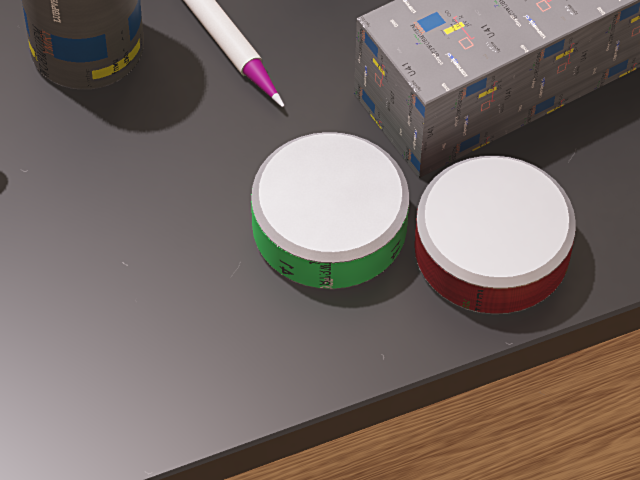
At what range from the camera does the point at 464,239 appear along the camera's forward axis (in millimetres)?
1125

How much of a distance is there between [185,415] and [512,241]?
0.641 feet

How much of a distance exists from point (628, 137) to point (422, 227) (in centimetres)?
15.1

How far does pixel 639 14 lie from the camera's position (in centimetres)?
118.5

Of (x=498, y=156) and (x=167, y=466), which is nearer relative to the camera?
(x=167, y=466)

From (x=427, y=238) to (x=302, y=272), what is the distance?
2.73 inches

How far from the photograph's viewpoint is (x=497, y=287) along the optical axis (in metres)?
1.113

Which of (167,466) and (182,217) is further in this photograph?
(182,217)

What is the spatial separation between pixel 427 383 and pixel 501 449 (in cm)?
92.4

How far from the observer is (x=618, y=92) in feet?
4.015

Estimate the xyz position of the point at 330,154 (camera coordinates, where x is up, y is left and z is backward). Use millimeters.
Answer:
(46, -6, -1154)

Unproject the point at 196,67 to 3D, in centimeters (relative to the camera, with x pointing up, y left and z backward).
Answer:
(10.0, 7.2, -123.0)

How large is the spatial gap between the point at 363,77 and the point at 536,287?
6.45 inches

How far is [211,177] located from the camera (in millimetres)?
1188

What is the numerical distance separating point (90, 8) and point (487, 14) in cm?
21.7

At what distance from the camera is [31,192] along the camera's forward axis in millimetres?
1181

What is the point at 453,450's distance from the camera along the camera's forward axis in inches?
79.79

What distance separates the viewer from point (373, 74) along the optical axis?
117.9cm

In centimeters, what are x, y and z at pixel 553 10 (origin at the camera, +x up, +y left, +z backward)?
(12.6, -12.8, -116.6)

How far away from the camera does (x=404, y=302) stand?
3.754 feet
